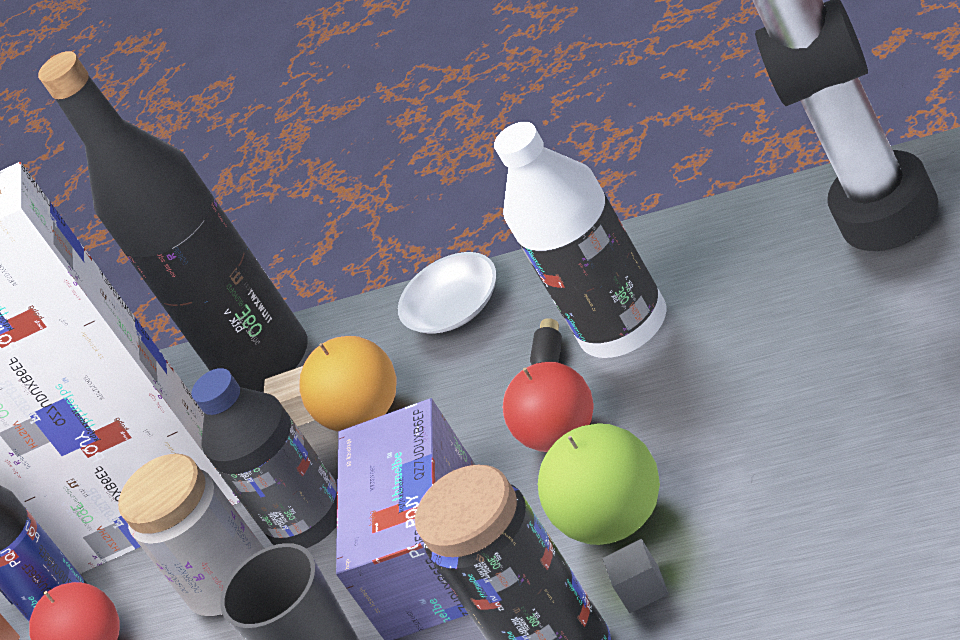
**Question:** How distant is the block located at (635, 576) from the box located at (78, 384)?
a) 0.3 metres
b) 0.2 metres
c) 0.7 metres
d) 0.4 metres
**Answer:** d)

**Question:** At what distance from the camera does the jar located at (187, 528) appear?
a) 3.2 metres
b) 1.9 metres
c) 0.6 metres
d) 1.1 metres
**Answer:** b)

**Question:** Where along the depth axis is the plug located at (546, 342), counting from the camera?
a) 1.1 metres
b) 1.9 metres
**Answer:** b)

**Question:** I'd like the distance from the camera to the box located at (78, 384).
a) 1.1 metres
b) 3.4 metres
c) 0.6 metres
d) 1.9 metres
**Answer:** d)

